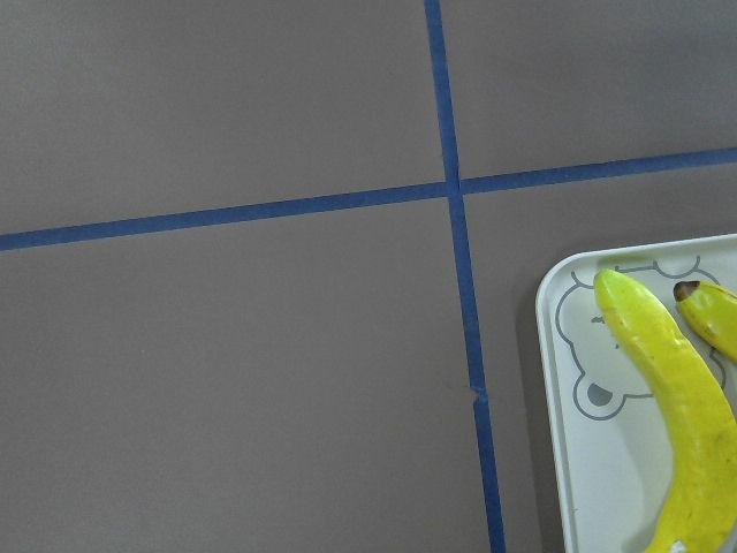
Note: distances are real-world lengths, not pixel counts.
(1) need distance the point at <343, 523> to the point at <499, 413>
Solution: 124 mm.
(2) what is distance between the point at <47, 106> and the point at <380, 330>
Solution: 259 mm.
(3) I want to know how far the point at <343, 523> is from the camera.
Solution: 347 mm.
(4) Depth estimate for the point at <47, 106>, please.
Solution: 345 mm.
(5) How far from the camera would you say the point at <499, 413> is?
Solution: 349 mm.
